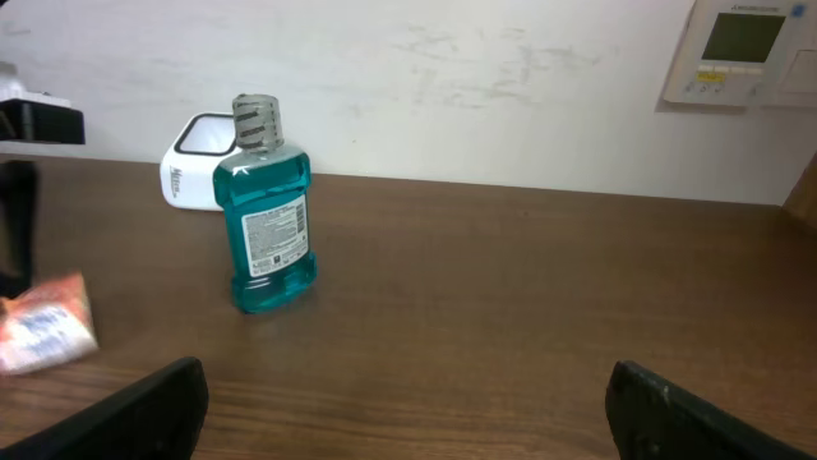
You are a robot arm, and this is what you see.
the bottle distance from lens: 305 mm
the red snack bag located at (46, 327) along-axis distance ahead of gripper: 160 mm
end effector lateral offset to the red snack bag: left 253 mm
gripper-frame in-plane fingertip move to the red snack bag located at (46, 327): left 253 mm, down 112 mm
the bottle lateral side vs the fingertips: left
